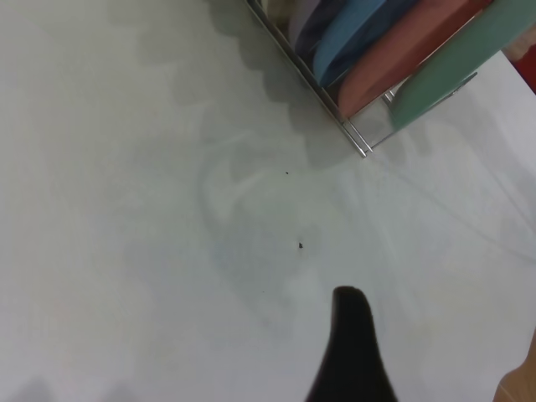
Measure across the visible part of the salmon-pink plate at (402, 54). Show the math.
Actual size: about 3.3 cm
Edges: (390, 28), (420, 61)
Apparent size = sqrt((420 - 390)^2 + (61 - 28)^2) = 45 px
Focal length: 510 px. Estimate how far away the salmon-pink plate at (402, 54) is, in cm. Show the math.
Depth = focal length * actual size / apparent size = 510 * 3.3 / 45 = 37.4 cm
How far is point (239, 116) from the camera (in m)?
0.45
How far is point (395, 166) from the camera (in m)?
0.54
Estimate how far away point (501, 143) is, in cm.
67.9
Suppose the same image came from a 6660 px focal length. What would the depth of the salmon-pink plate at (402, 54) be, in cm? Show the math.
Depth = focal length * actual size / apparent size = 6660 * 3.3 / 45 = 488.4 cm
